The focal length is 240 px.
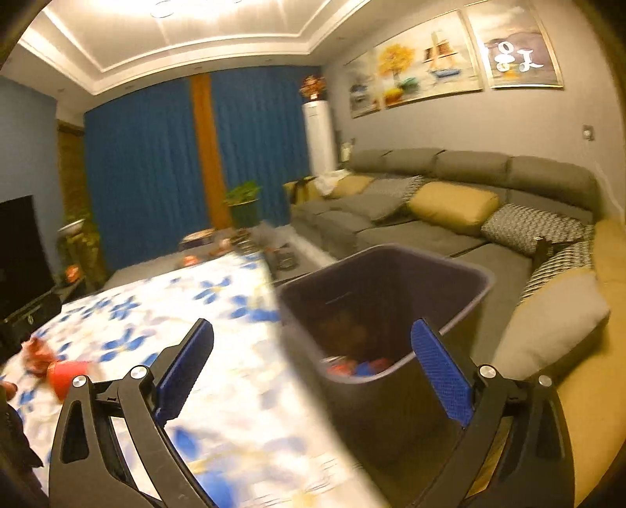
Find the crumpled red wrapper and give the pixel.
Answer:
(37,352)

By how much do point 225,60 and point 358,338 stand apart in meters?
3.43

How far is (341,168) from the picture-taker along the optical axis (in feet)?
10.62

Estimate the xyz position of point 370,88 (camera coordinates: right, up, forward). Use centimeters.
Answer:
(68.6, 193.5, 224.3)

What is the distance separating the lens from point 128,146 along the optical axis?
7.523 ft

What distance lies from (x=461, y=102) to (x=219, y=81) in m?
2.97

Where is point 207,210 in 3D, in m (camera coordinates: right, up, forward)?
(-1.399, 0.611, 3.021)

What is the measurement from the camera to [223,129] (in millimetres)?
2784

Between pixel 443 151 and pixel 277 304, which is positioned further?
pixel 443 151

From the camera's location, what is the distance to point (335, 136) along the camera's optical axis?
10.773 ft

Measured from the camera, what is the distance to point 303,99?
3027 mm

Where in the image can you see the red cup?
(67, 377)

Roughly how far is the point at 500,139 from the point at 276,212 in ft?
9.51

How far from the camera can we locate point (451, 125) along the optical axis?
1544 mm

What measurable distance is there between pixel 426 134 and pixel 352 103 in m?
1.30

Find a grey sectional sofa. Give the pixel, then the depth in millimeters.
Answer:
[417, 237], 1322 millimeters

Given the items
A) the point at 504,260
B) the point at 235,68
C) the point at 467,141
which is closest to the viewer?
the point at 504,260

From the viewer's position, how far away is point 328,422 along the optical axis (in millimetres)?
194

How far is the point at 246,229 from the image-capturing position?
1037mm

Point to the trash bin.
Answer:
(391,274)

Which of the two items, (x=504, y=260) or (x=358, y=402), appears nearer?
(x=358, y=402)
